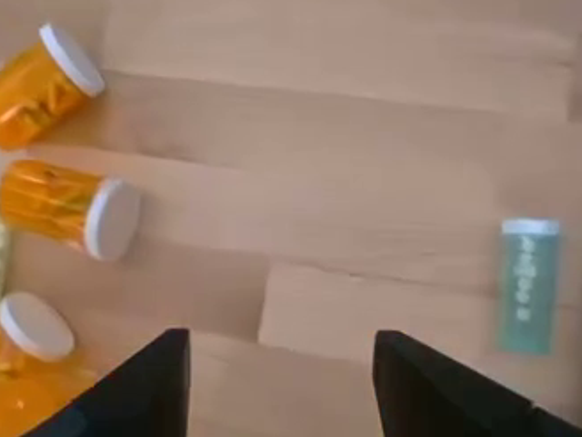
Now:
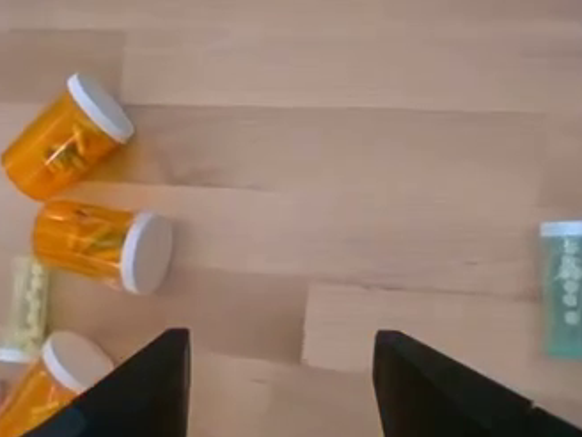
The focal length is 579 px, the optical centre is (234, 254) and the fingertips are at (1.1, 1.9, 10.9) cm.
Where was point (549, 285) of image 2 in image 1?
[505, 281]
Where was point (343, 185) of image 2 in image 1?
[312, 169]
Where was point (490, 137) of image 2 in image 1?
[458, 134]
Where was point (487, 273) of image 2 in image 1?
[443, 265]
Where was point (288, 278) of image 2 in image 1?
[251, 256]
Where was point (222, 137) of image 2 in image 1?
[196, 111]
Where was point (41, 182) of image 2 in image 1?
[8, 131]
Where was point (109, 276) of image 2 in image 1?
[72, 239]
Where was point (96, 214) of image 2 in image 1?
[66, 176]
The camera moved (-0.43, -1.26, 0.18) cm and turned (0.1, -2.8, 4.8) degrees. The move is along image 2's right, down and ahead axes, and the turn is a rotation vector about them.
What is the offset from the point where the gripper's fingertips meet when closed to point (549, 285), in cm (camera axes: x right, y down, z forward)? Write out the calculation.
Match in image 1: (505, 281)
Lens distortion: small
With the camera's turn undone = (505, 281) rotated by (-0.1, 2.8, -4.8) degrees = (542, 258)
Disparity in y = 258 - 285 = -27 px
Pixels from centre = 258 - 254 = 4 px
Depth = (focal length * move down - pixels from centre * move ahead) / disparity = (579 * (-1.26) - 4 * 0.18) / (-27) = (-729.54 - 0.72) / (-27) = -730.26 / (-27) = 27.0 cm
Right of the camera ~ 14.8 cm
Down from the camera ~ 1.5 cm
From the fingertips = (right, down, depth) - fingertips = (14.8, 1.5, 27.0) - (1.1, 1.9, 10.9) = (13.7, -0.4, 16.1) cm
Between the fingers? no
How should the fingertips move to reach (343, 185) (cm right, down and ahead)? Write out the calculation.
Match in image 1: (312, 169)
Lens distortion: small
With the camera's turn undone = (312, 169) rotated by (-0.1, 2.8, -4.8) degrees = (334, 162)
Disparity in y = 162 - 185 = -23 px
Pixels from centre = 162 - 254 = -92 px
Depth = (focal length * move down - pixels from centre * move ahead) / disparity = (579 * (-1.26) - (-92) * 0.18) / (-23) = (-729.54 - (-16.56)) / (-23) = -712.98 / (-23) = 31.0 cm
Right of the camera = (x - centre x) * depth / focal length = (343 - 234) * 31.0 / 579 = 5.8 cm
Down from the camera = (y - centre y) * depth / focal length = (185 - 254) * 31.0 / 579 = -3.7 cm
From the fingertips = (right, down, depth) - fingertips = (5.8, -3.7, 31.0) - (1.1, 1.9, 10.9) = (4.7, -5.6, 20.1) cm
Between the fingers? no
